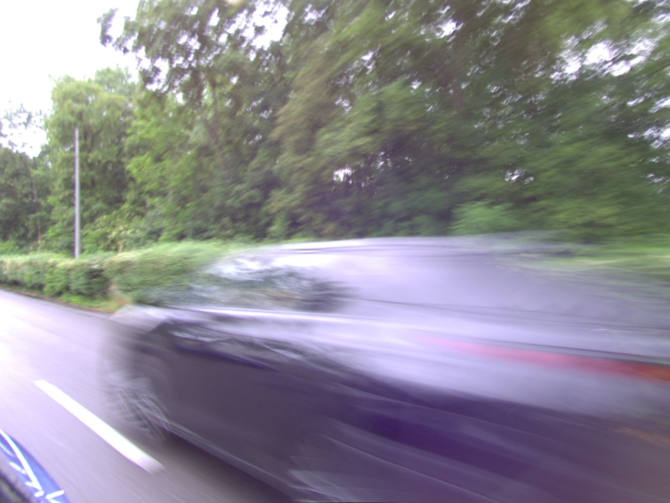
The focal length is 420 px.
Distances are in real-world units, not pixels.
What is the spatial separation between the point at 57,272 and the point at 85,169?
22544 millimetres

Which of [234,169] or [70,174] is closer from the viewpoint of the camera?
[234,169]

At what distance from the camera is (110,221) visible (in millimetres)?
31388

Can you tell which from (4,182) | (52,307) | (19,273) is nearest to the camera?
(52,307)

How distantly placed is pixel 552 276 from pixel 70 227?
40063 millimetres

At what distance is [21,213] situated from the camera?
5006cm

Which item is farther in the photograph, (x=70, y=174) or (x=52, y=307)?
(x=70, y=174)

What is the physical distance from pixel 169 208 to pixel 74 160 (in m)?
16.8

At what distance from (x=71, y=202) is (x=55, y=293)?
21611mm

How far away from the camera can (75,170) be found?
35633 millimetres

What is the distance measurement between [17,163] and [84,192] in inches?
953

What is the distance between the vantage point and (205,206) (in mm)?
25848

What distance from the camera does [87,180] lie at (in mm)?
33704

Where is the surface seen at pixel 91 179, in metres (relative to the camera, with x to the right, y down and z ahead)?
(-19.21, -5.55, 33.82)

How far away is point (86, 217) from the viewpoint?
1305 inches

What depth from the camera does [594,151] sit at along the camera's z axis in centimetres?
1168

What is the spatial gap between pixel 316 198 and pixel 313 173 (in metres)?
1.47

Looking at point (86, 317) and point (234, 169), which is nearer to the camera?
point (86, 317)

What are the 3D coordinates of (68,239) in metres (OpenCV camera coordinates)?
(-21.63, -0.97, 34.88)

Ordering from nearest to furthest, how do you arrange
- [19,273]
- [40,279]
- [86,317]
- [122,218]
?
1. [86,317]
2. [40,279]
3. [19,273]
4. [122,218]

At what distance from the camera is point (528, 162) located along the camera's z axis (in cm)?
1290

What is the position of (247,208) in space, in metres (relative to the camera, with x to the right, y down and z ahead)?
(-4.26, -2.04, 20.64)

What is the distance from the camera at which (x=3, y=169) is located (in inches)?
1784
